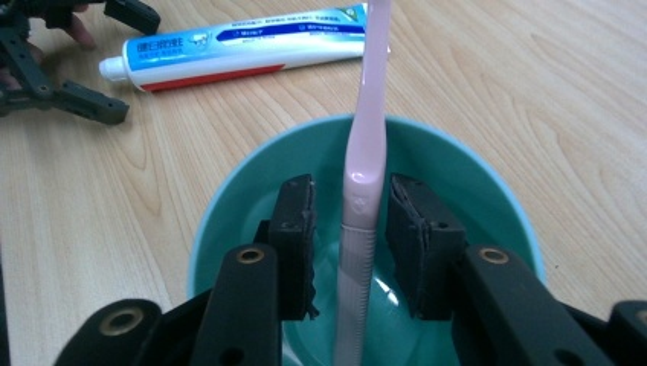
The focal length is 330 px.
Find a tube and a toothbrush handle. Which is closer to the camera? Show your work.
Tube: at (266, 44), depth ≈ 23.4 cm
Toothbrush handle: at (353, 273), depth ≈ 9.6 cm
Compare the depths: 9.6 < 23.4
Closer: toothbrush handle
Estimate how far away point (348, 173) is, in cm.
8.5
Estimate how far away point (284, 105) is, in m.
0.237
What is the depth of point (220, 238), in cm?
10.1
